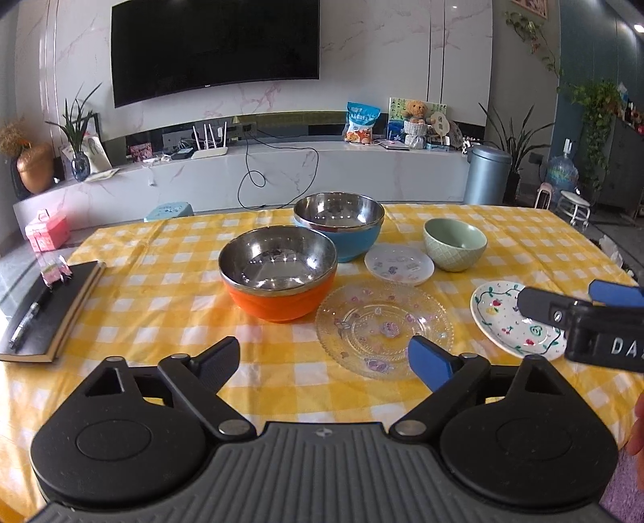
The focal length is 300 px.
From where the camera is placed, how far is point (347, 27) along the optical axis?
1.305 m

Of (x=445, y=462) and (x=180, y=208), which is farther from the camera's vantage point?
(x=180, y=208)

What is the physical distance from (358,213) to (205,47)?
1.503 meters

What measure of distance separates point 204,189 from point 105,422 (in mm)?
1629

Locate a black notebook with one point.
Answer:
(48, 314)

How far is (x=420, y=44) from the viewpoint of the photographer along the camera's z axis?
1.387m

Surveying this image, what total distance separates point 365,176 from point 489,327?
1.411 metres

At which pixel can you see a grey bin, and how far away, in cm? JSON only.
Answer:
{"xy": [487, 175], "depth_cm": 144.6}

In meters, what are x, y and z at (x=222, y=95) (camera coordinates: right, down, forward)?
(-0.577, -0.996, 1.452)

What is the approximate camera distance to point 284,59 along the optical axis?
4.305 ft

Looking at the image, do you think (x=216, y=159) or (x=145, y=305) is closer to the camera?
(x=145, y=305)

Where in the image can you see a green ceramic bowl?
(455, 243)

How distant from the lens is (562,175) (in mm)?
1727

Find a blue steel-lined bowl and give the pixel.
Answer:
(339, 225)

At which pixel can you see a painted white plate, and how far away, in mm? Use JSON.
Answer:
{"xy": [509, 320], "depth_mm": 319}

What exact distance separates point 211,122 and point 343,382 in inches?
67.68

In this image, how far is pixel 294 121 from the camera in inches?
64.34

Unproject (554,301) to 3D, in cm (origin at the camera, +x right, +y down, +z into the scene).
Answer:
(12.4, 1.7, 12.6)

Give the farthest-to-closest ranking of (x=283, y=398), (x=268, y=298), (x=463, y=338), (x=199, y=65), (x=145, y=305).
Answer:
(x=199, y=65) > (x=145, y=305) > (x=463, y=338) > (x=268, y=298) > (x=283, y=398)

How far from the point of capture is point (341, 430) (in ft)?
0.198

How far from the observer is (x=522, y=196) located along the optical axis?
1826mm

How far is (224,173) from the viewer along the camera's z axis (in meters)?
1.471

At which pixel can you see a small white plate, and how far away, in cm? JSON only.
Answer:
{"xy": [399, 264], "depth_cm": 42.5}
